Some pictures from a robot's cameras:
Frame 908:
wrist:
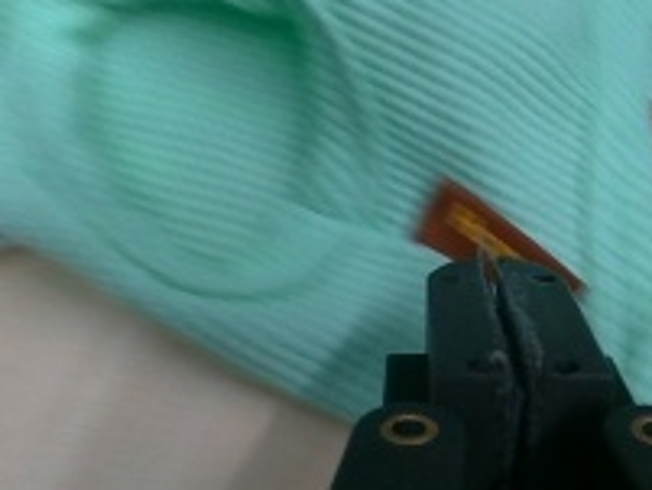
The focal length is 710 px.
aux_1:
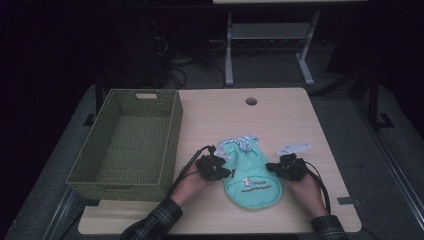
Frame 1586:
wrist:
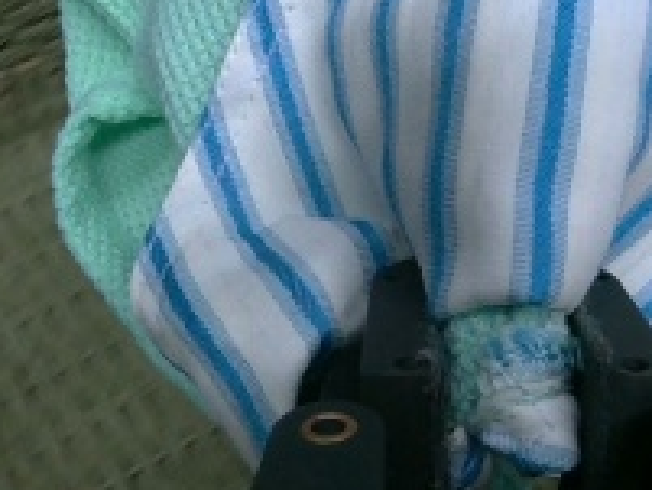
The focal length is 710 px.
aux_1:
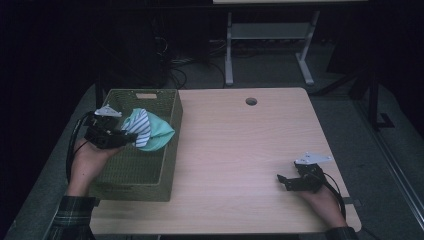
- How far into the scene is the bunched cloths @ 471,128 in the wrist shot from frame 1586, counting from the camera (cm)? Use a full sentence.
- The distance from the camera to the bunched cloths @ 471,128 in the wrist shot from frame 1586 is 8.0 cm.
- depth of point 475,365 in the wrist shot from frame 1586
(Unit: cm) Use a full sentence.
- The estimated depth of point 475,365 in the wrist shot from frame 1586 from the camera is 8.4 cm.
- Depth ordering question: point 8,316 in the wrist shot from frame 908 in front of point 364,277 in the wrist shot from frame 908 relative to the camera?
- nope
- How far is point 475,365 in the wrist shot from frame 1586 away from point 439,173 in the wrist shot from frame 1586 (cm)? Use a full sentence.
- A string stretched from point 475,365 in the wrist shot from frame 1586 to point 439,173 in the wrist shot from frame 1586 would measure 2.4 cm.
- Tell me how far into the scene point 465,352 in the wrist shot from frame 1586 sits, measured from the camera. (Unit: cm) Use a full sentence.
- Point 465,352 in the wrist shot from frame 1586 appears at a camera distance of 8.5 cm.
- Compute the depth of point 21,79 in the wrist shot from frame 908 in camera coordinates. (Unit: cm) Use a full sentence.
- Point 21,79 in the wrist shot from frame 908 appears at a camera distance of 12.3 cm.
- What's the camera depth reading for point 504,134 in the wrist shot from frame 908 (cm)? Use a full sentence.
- The z-distance from the camera to point 504,134 in the wrist shot from frame 908 is 11.8 cm.
